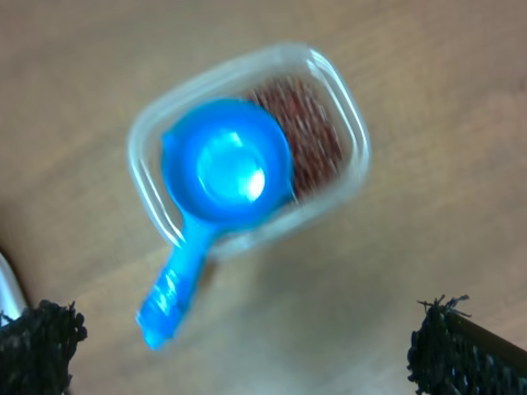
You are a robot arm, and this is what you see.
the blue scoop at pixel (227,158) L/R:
Left.
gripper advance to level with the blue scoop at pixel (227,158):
19.7 centimetres.
